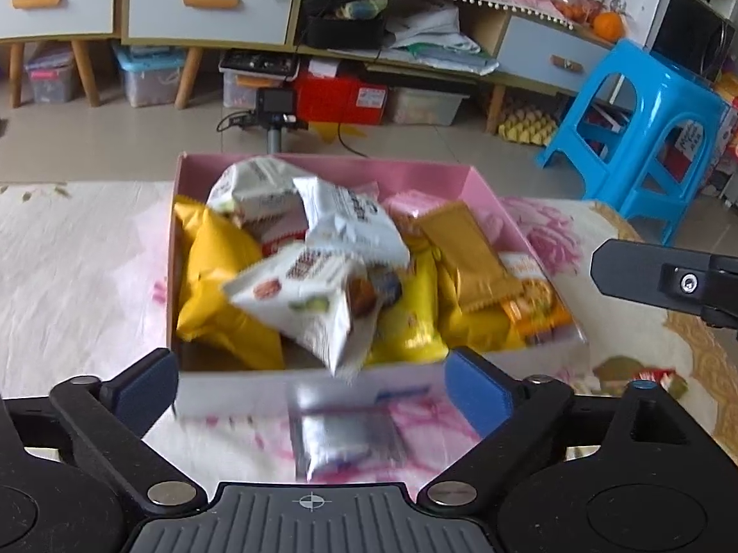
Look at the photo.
**Toward the pink box at column 223, row 392, does the white foil biscuit packet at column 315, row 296 need to move up or down in the image?**
Down.

**Hey, can you tell me if the white foil biscuit packet is narrower than 9.9 cm? Reply YES or NO.**
YES.

**Left or right: in which direction does the pink box at column 223, row 392 need to move to be horizontally centred, with the camera kept still?**
Right.

